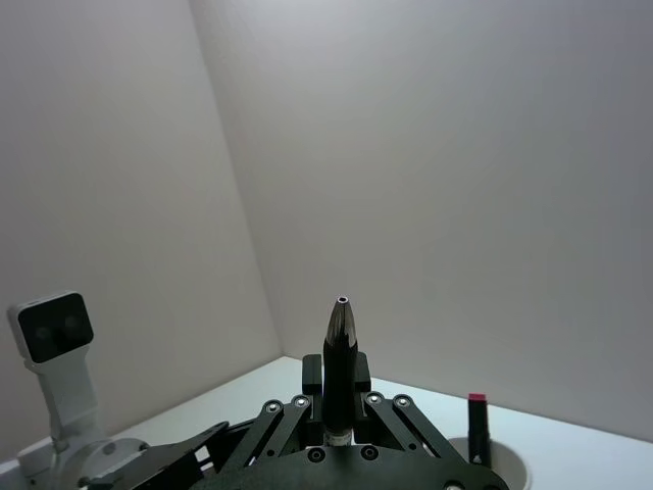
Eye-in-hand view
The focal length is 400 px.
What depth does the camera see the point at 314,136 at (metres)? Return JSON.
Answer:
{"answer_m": 0.688}
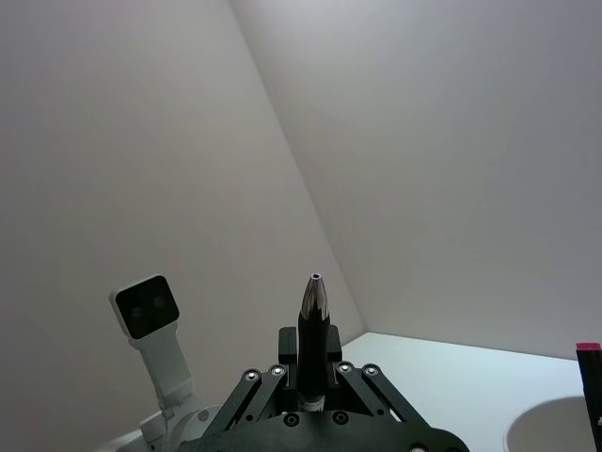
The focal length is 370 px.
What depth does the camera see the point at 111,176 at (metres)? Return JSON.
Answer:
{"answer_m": 0.733}
